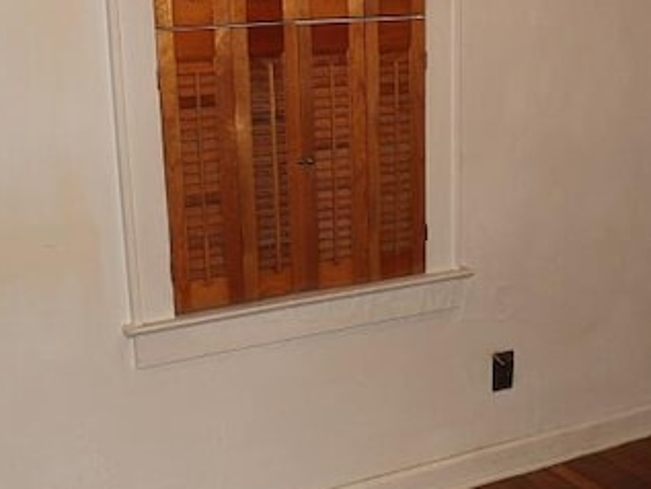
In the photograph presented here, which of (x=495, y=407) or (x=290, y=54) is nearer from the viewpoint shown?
(x=290, y=54)

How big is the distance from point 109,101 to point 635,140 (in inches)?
58.9

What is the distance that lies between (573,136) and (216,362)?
45.1 inches

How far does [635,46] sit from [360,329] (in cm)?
109

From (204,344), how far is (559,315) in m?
1.07

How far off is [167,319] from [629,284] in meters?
1.41

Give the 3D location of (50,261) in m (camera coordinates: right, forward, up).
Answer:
(-0.59, 2.54, -0.04)

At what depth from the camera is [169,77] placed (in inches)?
101

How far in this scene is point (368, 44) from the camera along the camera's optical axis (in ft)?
9.11

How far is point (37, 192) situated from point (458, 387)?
125cm

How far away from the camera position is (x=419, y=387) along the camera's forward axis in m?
3.06

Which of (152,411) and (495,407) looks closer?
(152,411)

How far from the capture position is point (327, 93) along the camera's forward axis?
108 inches

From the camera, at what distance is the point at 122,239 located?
2596mm

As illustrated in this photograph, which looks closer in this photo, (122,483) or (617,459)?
(122,483)

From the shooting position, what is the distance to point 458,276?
3.00m

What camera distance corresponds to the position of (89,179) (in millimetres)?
2544

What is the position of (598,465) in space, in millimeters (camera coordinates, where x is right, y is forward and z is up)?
(786, 3305, -635)

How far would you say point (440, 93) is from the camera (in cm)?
290

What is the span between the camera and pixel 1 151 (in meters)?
2.44

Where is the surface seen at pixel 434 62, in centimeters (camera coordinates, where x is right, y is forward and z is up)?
(27, 287, 44)
